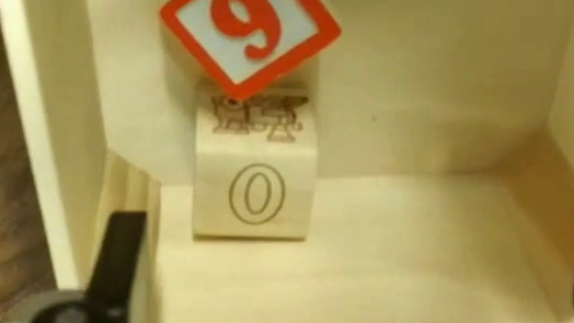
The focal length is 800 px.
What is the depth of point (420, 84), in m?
0.221
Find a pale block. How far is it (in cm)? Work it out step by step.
Pixel: (254, 133)
Edges: (196, 163), (317, 163)
Span in pixels = 317 - 196 = 121 px
True span ≈ 3.0 cm
Distance = focal length · true span / span in pixels = 800 · 3.0 / 121 = 19.8 cm
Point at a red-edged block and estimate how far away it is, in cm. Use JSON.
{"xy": [250, 20], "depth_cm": 17.3}
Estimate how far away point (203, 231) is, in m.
0.212
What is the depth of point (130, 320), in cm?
12.8
